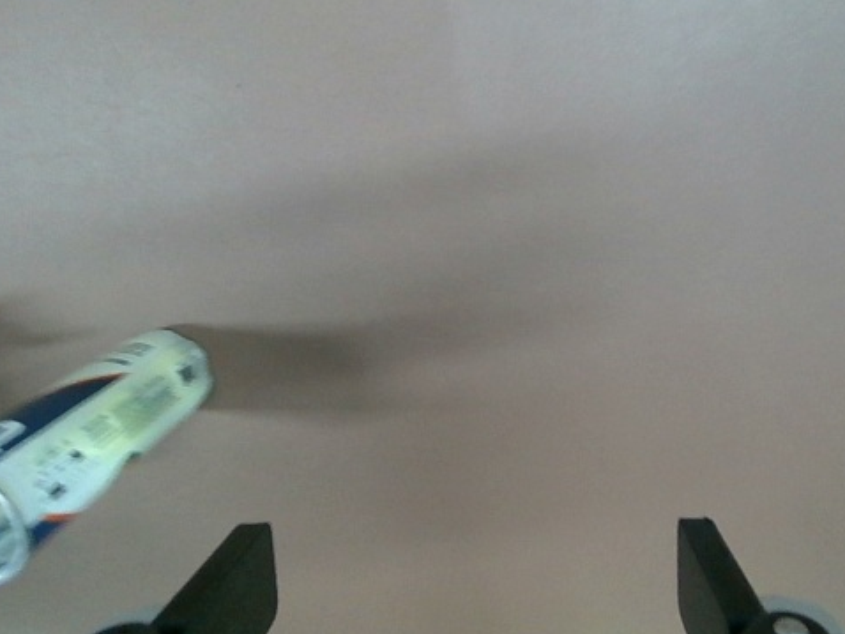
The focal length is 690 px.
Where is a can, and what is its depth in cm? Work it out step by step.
Location: (32, 467)
Endpoints: (21, 407), (102, 494)
Apparent span = √((102 − 21)² + (494 − 407)²) = 119 px
True span ≈ 7.1 cm
Distance = focal length × true span / apparent span = 690 × 7.1 / 119 = 41.2 cm
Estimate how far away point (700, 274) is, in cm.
49.6
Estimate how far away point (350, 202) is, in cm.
50.0
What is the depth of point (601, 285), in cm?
50.5
